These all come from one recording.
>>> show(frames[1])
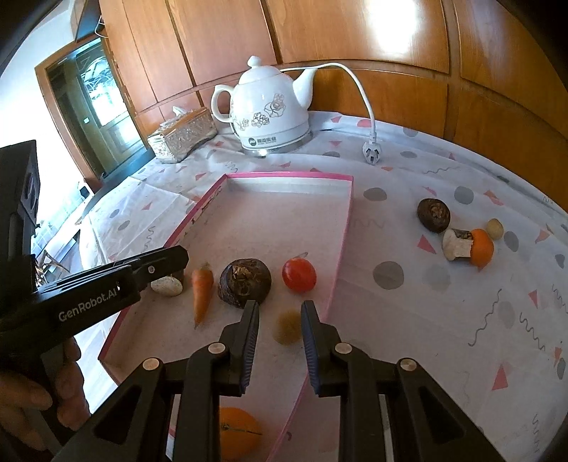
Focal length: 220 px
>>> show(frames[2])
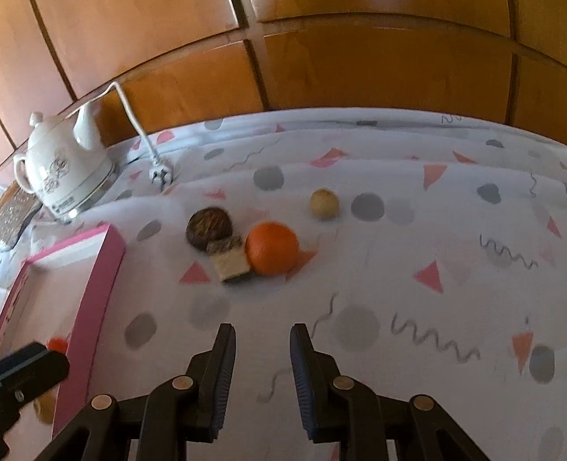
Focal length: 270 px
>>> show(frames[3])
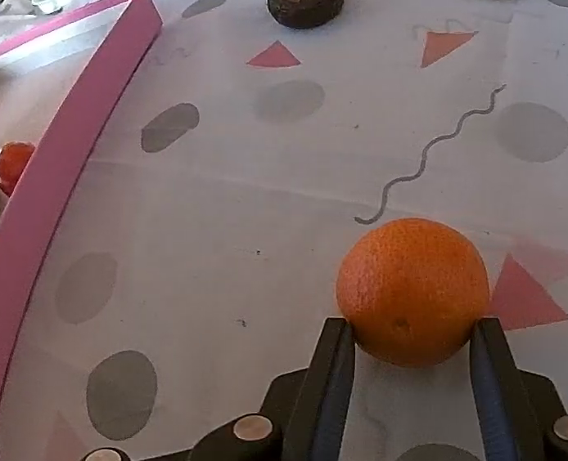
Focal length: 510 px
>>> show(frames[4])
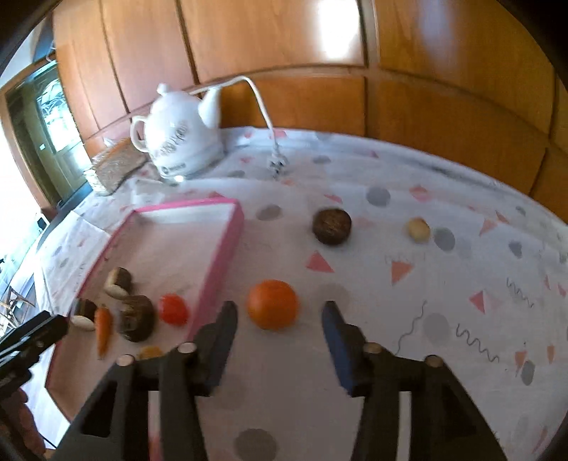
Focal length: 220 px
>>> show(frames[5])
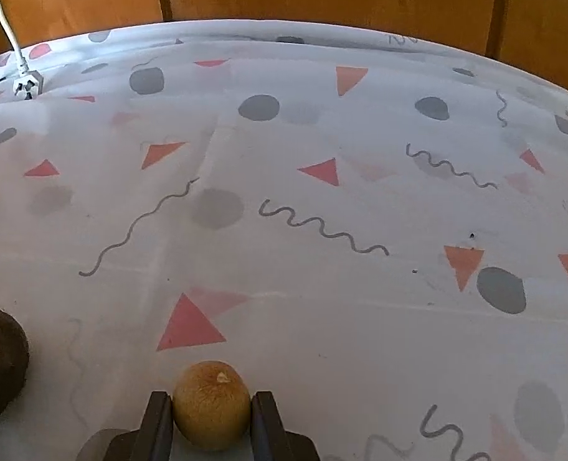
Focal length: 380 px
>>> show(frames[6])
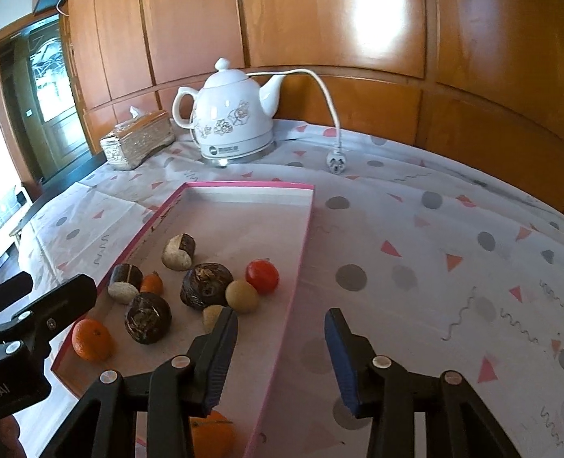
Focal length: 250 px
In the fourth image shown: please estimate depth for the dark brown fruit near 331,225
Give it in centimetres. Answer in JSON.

{"result_cm": 21}

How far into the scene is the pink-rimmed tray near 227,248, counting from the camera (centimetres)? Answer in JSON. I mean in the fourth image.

{"result_cm": 21}

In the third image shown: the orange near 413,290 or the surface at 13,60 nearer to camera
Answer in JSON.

{"result": "orange near 413,290"}

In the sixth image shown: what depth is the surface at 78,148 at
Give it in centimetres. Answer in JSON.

{"result_cm": 270}

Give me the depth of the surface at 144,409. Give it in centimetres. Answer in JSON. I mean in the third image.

{"result_cm": 15}

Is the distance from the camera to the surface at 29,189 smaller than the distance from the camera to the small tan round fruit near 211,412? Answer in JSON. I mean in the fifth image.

{"result": false}

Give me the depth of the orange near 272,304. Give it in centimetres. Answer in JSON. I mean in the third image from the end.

{"result_cm": 14}

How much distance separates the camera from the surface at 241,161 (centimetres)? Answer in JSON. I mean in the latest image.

{"result_cm": 44}

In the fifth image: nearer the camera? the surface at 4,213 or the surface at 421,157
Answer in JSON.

{"result": "surface at 4,213"}

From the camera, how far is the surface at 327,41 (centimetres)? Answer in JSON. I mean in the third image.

{"result_cm": 24}

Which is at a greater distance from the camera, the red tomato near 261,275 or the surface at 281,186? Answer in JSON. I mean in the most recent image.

{"result": "surface at 281,186"}

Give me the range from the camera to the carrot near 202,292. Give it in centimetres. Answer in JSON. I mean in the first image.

{"result_cm": 20}

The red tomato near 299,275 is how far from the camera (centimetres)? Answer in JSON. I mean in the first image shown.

{"result_cm": 17}

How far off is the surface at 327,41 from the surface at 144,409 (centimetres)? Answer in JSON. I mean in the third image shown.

{"result_cm": 19}

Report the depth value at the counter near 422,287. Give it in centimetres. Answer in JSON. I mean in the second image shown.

{"result_cm": 17}

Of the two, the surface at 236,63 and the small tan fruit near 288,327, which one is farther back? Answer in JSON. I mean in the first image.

{"result": "surface at 236,63"}

